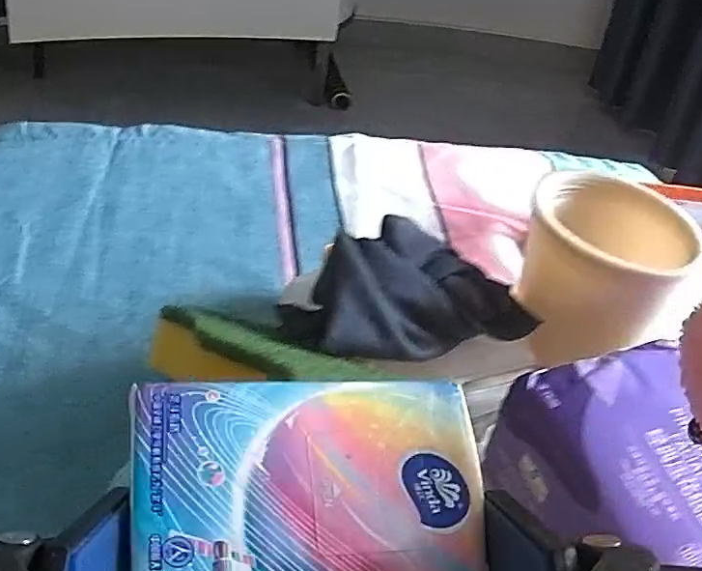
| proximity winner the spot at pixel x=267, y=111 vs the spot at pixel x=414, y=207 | spot at pixel x=414, y=207 |
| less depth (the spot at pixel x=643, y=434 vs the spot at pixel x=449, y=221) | spot at pixel x=643, y=434 |
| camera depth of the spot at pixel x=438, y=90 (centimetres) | 155.3 |
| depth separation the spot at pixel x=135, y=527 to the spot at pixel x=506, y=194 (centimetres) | 39.5 |
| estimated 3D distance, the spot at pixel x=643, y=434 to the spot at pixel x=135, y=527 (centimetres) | 20.7 |
